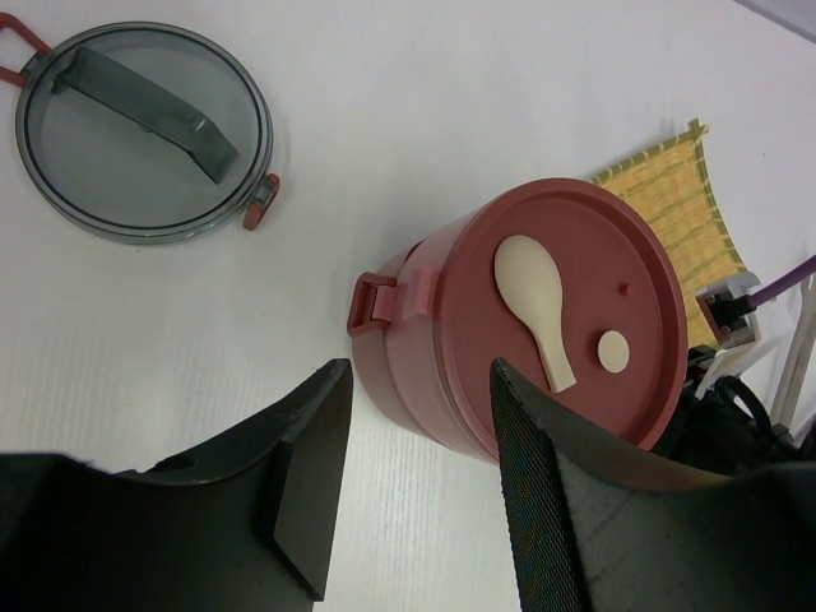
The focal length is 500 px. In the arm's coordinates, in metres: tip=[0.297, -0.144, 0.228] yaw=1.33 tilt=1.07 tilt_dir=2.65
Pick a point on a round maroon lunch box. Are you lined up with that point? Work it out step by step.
Round maroon lunch box: at (431, 321)
Going straight down, the gripper lands at: (295, 375)
Error right in the picture ≈ 0.030 m
Error up in the picture ≈ 0.022 m
Picture right, in the arm's axes = (cos(yaw), sin(yaw)) = (cos(1.33), sin(1.33)) = (0.238, 0.971)
Picture up, in the arm's axes = (-sin(yaw), cos(yaw)) = (-0.971, 0.238)
Move = error right * picture right + error up * picture up = 0.030 * (0.238, 0.971) + 0.022 * (-0.971, 0.238) = (-0.014, 0.034) m
Target = tip + move = (0.297, -0.144) + (-0.014, 0.034) = (0.283, -0.110) m
Length of the move = sqrt((-0.014)^2 + 0.034^2) = 0.037 m
Lined up (within 0.02 m)? 0.037 >= 0.02, so no
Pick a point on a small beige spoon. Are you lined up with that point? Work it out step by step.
Small beige spoon: at (525, 270)
Going straight down, the gripper lands at: (295, 375)
Error right in the picture ≈ 0.074 m
Error up in the picture ≈ 0.046 m
Picture right, in the arm's axes = (cos(yaw), sin(yaw)) = (cos(1.33), sin(1.33)) = (0.238, 0.971)
Picture up, in the arm's axes = (-sin(yaw), cos(yaw)) = (-0.971, 0.238)
Move = error right * picture right + error up * picture up = 0.074 * (0.238, 0.971) + 0.046 * (-0.971, 0.238) = (-0.027, 0.083) m
Target = tip + move = (0.297, -0.144) + (-0.027, 0.083) = (0.270, -0.061) m
Length of the move = sqrt((-0.027)^2 + 0.083^2) = 0.087 m
Lined up (within 0.02 m)? 0.087 >= 0.02, so no
